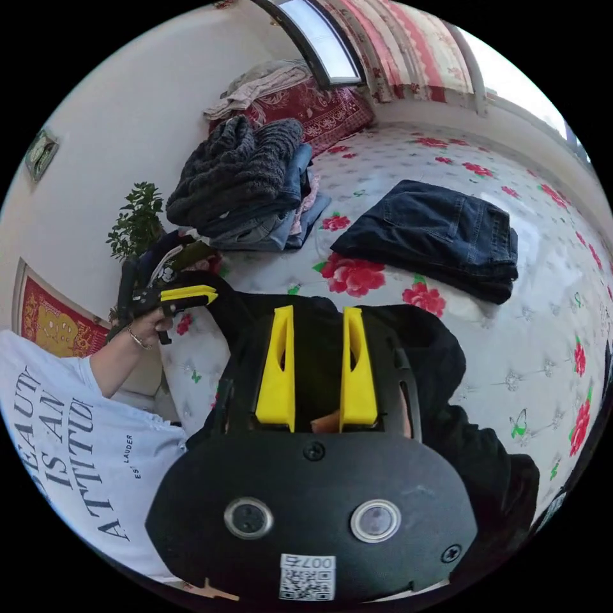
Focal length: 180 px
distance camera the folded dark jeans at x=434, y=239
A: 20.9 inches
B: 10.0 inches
B
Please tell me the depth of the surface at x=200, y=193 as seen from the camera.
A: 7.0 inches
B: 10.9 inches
B
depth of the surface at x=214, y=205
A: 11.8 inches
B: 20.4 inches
A
